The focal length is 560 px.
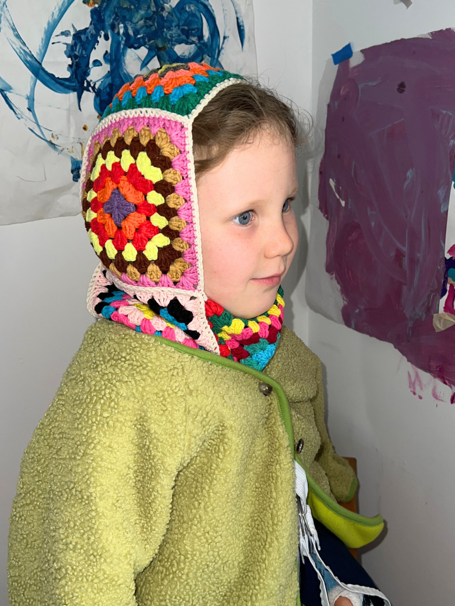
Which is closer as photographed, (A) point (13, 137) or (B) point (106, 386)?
(B) point (106, 386)

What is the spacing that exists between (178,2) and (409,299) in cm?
70

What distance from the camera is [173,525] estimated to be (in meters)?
0.75

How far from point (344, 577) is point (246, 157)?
2.27 ft

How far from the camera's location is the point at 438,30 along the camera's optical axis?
861 mm

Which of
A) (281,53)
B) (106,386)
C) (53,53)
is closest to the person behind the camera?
(106,386)

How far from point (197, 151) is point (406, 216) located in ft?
1.46

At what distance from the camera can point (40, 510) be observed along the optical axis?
28.2 inches

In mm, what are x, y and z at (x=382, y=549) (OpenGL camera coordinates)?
(333, -531, -1206)

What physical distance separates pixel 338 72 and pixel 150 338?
28.1 inches

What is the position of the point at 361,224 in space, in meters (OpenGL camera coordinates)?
(0.26, 0.15, -1.09)

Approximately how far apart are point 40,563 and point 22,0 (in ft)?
2.87

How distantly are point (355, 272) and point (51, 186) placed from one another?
0.62 m

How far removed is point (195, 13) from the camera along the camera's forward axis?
1.08 meters

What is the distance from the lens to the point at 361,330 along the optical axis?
1160mm

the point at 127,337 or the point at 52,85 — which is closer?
the point at 127,337

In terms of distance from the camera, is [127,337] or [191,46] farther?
[191,46]

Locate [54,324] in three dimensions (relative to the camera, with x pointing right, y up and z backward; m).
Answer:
(-0.35, -0.04, -1.14)

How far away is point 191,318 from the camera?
74cm

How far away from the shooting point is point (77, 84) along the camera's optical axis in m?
1.01

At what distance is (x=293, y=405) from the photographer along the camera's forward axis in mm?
1023

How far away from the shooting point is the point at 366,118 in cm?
103

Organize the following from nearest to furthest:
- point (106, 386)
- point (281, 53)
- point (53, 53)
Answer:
point (106, 386) < point (53, 53) < point (281, 53)
